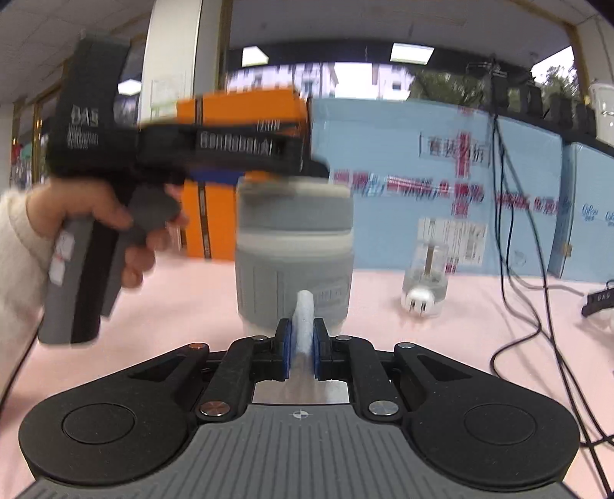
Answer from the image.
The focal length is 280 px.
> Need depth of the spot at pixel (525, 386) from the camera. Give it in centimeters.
17.7 centimeters
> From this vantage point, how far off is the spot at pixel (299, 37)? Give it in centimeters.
296.7 centimeters
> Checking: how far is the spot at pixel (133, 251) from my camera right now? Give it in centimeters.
15.6 centimeters
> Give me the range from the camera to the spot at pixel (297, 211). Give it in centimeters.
15.8 centimeters
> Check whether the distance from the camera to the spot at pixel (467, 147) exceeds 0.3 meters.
yes
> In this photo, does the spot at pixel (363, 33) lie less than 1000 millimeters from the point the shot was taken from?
no
